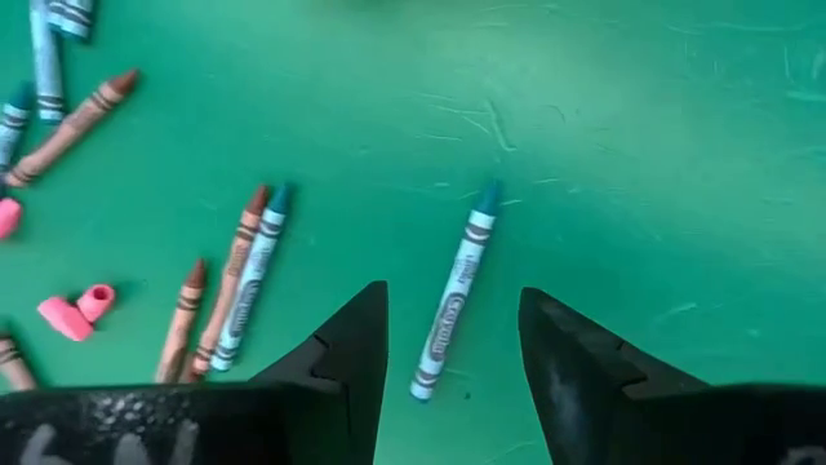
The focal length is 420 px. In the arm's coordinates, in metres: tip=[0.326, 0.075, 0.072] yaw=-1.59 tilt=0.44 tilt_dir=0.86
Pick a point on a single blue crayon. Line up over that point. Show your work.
Single blue crayon: pixel (454, 291)
Going straight down, the gripper lands at: (491, 275)
Gap right in the picture ≈ -0.013 m
Gap up in the picture ≈ -0.006 m
Picture right, in the arm's axes = (cos(yaw), sin(yaw)) = (cos(-1.59), sin(-1.59)) = (-0.019, -1.000)
Picture up, in the arm's axes = (-sin(yaw), cos(yaw)) = (1.000, -0.019)
Move = gap right × picture right + gap up × picture up = -0.013 × (-0.019, -1.000) + (-0.006) × (1.000, -0.019) = (-0.006, 0.013) m
Target = tip + move = (0.326, 0.075) + (-0.006, 0.013) = (0.320, 0.088) m
Length of the move = √((-0.006)² + 0.013²) = 0.014 m
Lined up before the move (within 0.02 m)? 0.014 < 0.02, so yes
